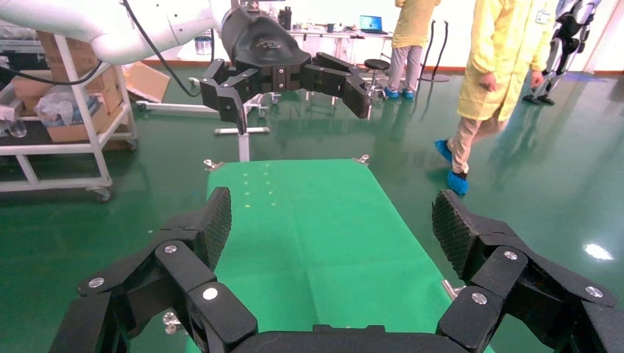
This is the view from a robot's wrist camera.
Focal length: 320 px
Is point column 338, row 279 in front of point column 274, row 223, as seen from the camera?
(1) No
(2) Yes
2
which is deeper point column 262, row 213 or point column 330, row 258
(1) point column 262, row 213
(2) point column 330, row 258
1
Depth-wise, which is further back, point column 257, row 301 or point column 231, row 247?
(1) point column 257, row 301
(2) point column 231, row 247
2
